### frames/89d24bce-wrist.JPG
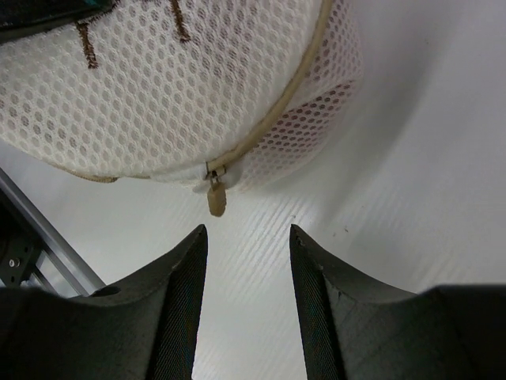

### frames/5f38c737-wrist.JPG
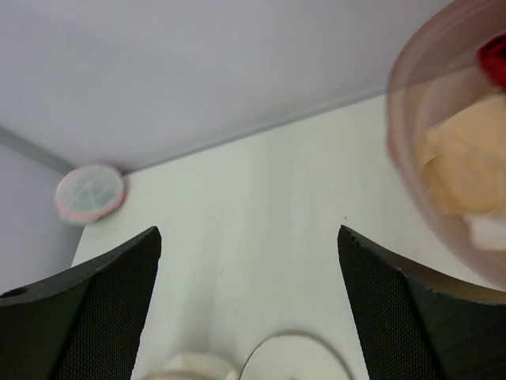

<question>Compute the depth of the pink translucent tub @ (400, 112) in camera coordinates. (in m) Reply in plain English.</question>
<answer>The photo places the pink translucent tub @ (400, 112) at a depth of 0.407 m.</answer>
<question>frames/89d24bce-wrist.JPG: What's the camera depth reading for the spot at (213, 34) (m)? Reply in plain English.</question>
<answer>The z-distance from the camera to the spot at (213, 34) is 0.106 m.</answer>
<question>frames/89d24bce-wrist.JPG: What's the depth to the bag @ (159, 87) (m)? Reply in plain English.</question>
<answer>The bag @ (159, 87) appears at a camera distance of 0.109 m.</answer>
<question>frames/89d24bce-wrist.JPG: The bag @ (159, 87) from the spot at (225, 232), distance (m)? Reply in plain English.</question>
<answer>The direct distance between the bag @ (159, 87) and the spot at (225, 232) works out to 0.147 m.</answer>
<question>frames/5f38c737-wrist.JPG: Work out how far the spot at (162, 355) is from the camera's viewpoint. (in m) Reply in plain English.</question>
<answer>The range from the camera to the spot at (162, 355) is 0.529 m.</answer>
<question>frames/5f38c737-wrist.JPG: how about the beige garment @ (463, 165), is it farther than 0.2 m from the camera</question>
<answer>yep</answer>
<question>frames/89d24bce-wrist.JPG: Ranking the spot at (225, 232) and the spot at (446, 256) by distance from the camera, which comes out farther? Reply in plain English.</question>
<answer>Of the spot at (225, 232) and the spot at (446, 256), the one with the larger depth is the spot at (225, 232).</answer>
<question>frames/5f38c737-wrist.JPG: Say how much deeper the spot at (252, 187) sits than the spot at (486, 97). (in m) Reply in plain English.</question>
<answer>Along the optical axis, the spot at (252, 187) is offset behind the spot at (486, 97) by 0.216 m.</answer>
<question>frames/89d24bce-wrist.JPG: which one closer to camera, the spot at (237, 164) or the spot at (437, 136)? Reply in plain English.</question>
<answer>The nearer to the camera, of the spot at (237, 164) and the spot at (437, 136), is the spot at (237, 164).</answer>
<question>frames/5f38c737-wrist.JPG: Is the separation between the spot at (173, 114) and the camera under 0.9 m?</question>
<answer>yep</answer>
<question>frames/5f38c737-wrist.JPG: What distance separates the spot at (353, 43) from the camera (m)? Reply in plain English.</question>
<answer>The scene depth at the spot at (353, 43) is 0.476 m.</answer>
